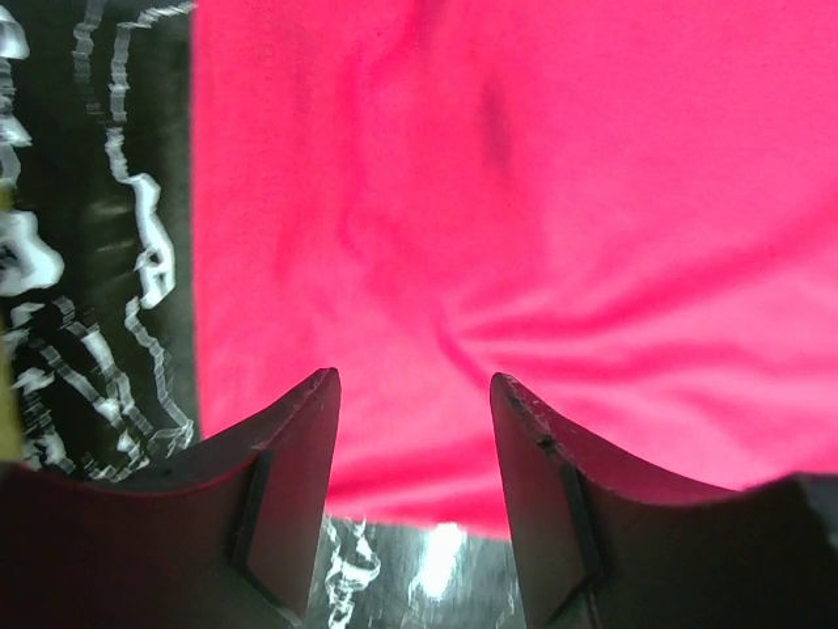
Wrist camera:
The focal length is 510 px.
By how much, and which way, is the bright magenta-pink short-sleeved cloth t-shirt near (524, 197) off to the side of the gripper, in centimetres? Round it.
4 cm to the right to line up with the bright magenta-pink short-sleeved cloth t-shirt near (524, 197).
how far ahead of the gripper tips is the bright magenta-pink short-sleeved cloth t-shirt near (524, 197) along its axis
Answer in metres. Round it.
Something like 0.07 m.
